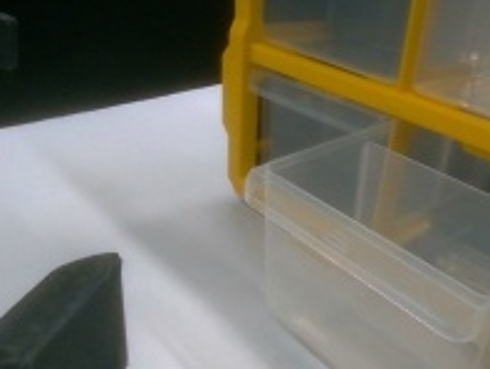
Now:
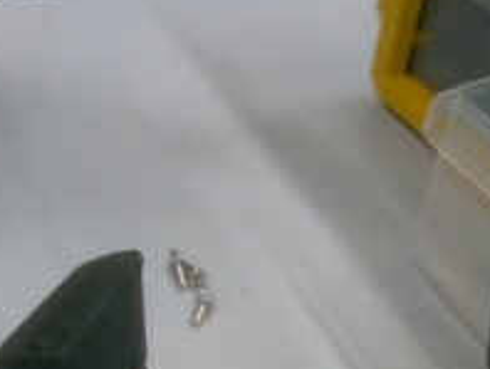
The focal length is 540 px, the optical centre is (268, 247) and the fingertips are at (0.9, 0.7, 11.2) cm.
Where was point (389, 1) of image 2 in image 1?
[231, 118]
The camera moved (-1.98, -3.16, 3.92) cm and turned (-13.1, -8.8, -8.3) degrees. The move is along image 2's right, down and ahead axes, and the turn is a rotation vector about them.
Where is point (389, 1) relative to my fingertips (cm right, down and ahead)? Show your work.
Match in image 1: (231, 118)
Lens distortion: small
Corrected for the turn = (231, 118) rotated by (13.1, 8.8, 8.3) degrees = (345, -22)
Disparity in x = 345 - 389 = -44 px
Pixels from centre = 345 - 268 = 77 px
Depth = (focal length * move right - pixels from centre * move ahead) / disparity = (540 * (-1.98) - 77 * 3.92) / (-44) = (-1069.2 - 301.84) / (-44) = -1371.04 / (-44) = 31.2 cm
Right of the camera = (x - centre x) * depth / focal length = (389 - 268) * 31.2 / 540 = 7.0 cm
Down from the camera = (y - centre y) * depth / focal length = (1 - 247) * 31.2 / 540 = -14.2 cm
Offset = (right, down, depth) - fingertips = (7.0, -14.2, 31.2) - (0.9, 0.7, 11.2) = (6.1, -14.9, 20.0) cm
Between the fingers? no
